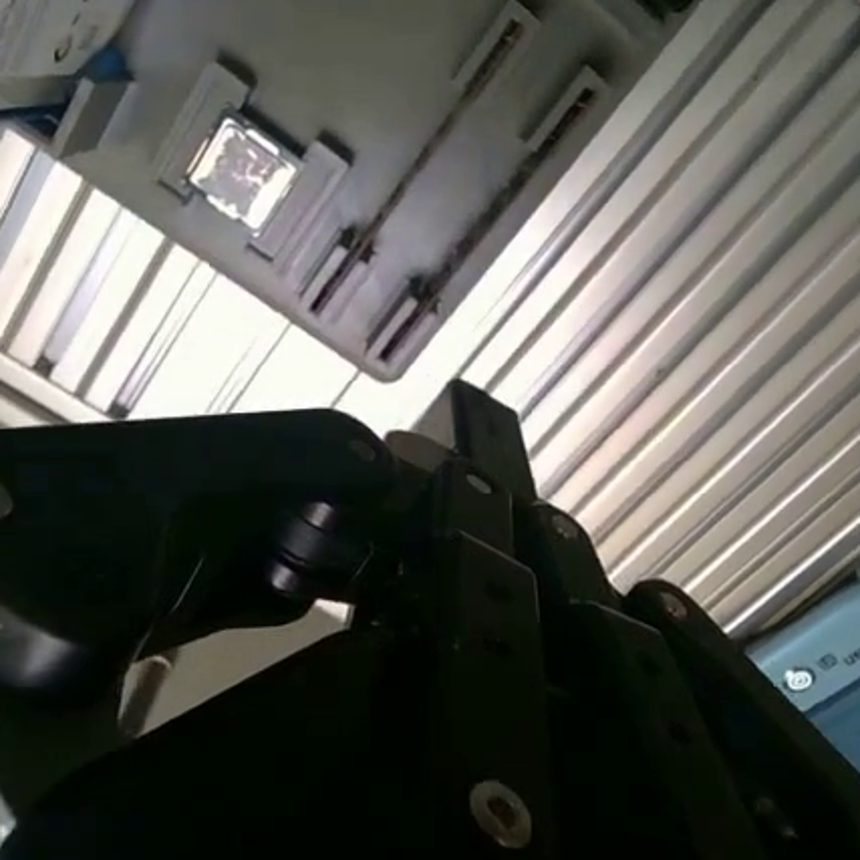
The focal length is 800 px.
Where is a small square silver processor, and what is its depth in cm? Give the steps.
Location: (244, 174)
Edges: (204, 145), (281, 200)
Apparent span = √((281 - 204)² + (200 - 145)²) = 95 px
Actual span ≈ 3.6 cm
Depth = focal length × actual span / apparent span = 800 × 3.6 / 95 = 30.3 cm
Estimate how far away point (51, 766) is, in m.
0.07
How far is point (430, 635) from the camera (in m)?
0.08
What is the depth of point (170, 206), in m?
0.33
